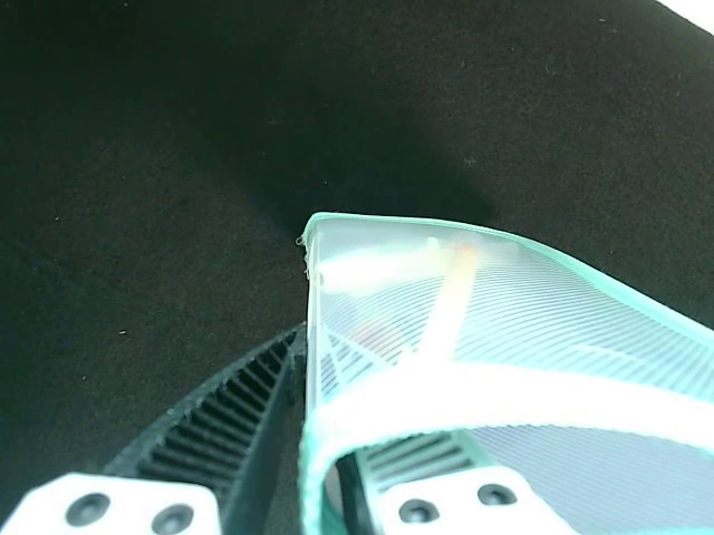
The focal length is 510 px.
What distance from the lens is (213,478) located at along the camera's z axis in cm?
8.5

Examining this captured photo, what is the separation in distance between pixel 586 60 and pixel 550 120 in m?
0.025

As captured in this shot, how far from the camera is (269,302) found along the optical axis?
0.670 feet

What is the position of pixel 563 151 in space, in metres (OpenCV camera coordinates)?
(0.085, -0.043, 0.199)

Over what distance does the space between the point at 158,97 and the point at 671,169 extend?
20.0 cm

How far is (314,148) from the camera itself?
191 millimetres

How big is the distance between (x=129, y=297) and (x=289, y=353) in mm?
105

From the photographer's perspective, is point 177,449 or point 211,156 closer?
point 177,449

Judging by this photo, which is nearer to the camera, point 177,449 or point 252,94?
point 177,449

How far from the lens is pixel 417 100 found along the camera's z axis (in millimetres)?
190

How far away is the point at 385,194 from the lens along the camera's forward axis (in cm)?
19.7

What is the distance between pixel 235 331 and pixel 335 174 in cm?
7.5

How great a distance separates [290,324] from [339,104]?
8.9cm

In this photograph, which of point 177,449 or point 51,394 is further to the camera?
point 51,394

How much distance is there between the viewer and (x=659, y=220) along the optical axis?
210 millimetres

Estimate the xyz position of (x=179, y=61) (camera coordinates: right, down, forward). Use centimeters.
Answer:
(-5.9, -7.0, 18.0)

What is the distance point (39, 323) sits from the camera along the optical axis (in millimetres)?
199

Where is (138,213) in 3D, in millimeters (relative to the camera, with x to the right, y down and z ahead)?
(-78, -18, 191)

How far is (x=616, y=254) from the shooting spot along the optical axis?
0.212 meters

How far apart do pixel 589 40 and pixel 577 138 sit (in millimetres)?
36

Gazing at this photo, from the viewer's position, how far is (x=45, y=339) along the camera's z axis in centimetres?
20.1
